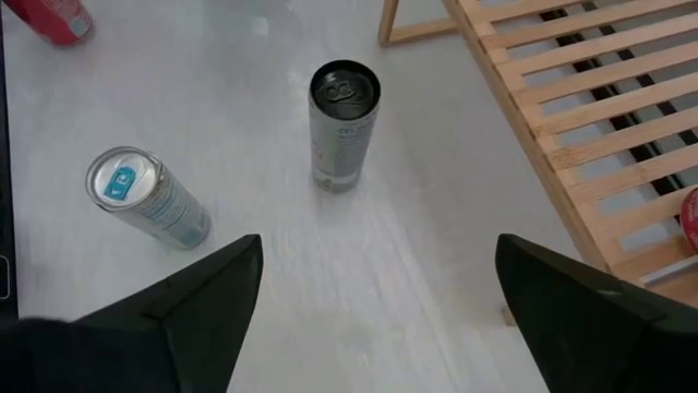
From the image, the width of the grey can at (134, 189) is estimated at 5 cm.
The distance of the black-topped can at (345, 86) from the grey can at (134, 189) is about 17 cm.
